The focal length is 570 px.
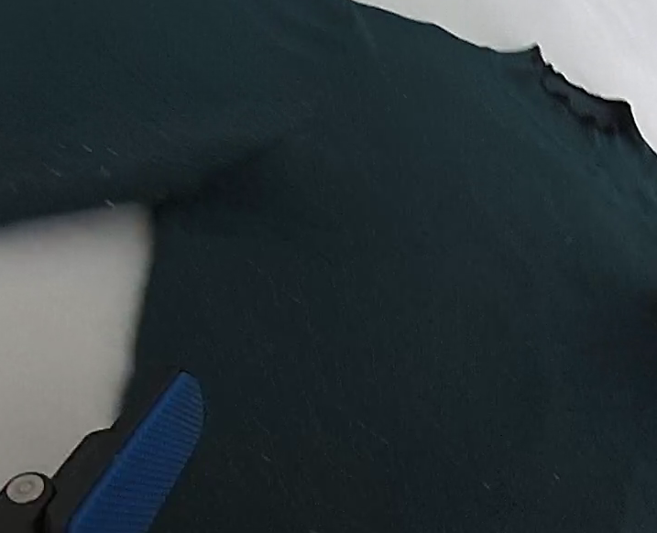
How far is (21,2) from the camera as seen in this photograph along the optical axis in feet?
0.67

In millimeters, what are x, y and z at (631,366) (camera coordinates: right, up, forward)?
(151, -55, 252)

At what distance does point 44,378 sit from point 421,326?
0.459 ft

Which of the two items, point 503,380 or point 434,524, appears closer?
point 434,524

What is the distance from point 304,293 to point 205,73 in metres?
0.10

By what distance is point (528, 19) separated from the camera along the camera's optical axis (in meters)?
0.42

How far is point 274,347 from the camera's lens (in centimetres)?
19.0

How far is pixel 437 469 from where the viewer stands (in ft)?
0.63

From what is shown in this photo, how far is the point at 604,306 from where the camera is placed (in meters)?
0.26

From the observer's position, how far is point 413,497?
0.18 metres

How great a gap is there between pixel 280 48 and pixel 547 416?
207mm

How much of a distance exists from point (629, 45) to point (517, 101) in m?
0.30

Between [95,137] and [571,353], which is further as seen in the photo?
[571,353]

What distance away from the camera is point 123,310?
18.1cm

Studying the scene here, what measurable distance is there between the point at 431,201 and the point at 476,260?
0.03 meters

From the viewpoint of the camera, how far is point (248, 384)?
0.591 feet

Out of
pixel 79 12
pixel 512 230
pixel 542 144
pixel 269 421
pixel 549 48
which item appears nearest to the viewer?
pixel 269 421

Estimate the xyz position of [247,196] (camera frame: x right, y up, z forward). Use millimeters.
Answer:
(-31, 26, 211)

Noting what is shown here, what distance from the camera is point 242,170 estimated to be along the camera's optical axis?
0.21 meters

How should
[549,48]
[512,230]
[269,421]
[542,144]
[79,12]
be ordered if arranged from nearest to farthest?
1. [269,421]
2. [79,12]
3. [512,230]
4. [542,144]
5. [549,48]

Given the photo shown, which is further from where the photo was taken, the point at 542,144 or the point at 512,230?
the point at 542,144

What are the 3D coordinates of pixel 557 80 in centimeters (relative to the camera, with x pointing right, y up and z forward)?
(16.8, 13.7, 37.2)

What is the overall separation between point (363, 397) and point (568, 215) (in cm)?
17.1
